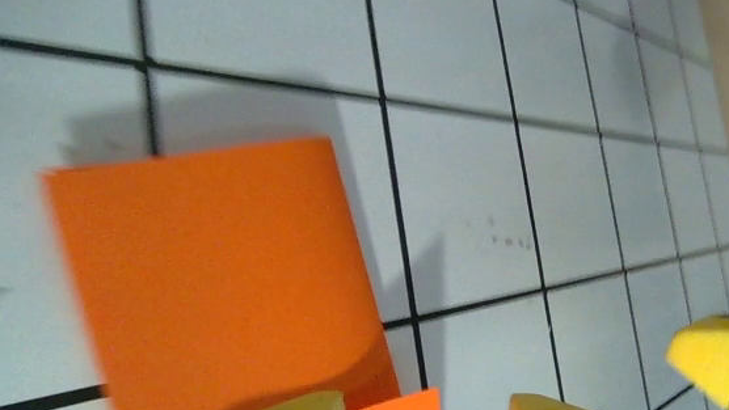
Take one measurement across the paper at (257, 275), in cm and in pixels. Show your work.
Physical size ≈ 9.7 cm
Edge pixels: (86, 323), (360, 248)
Size in the image = √((360 - 86)² + (323 - 248)²) = 284 px
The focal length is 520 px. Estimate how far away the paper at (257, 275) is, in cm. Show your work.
Depth = focal length · physical size / size in the image = 520 · 9.7 / 284 = 17.8 cm
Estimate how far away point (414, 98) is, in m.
0.25
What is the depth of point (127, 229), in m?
0.15
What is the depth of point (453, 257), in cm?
25.0
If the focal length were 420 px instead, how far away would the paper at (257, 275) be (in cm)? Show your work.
Depth = focal length · physical size / size in the image = 420 · 9.7 / 284 = 14.3 cm
